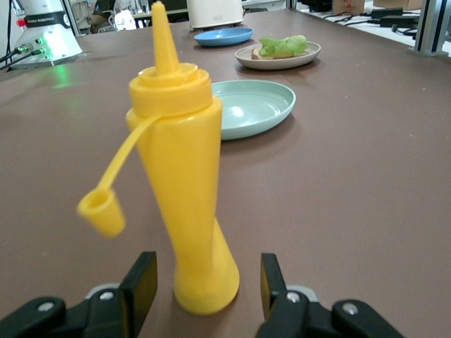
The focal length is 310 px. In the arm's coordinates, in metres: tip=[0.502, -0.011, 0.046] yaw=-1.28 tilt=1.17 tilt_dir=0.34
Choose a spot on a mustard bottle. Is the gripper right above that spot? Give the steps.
Mustard bottle: at (174, 117)
Going straight down, the gripper lands at: (223, 326)
Gap right in the picture ≈ -0.003 m
Gap up in the picture ≈ 0.010 m
Picture right, in the arm's axes = (cos(yaw), sin(yaw)) = (cos(-1.28), sin(-1.28)) = (0.287, -0.958)
Picture up, in the arm's axes = (-sin(yaw), cos(yaw)) = (0.958, 0.287)
Move = gap right × picture right + gap up × picture up = -0.003 × (0.287, -0.958) + 0.010 × (0.958, 0.287) = (0.009, 0.006) m
New position = tip + move = (0.502, -0.011) + (0.009, 0.006) = (0.511, -0.005) m
Distance to move = √(0.009² + 0.006²) = 0.011 m
Lined up (within 0.02 m)? 0.011 < 0.02, so yes
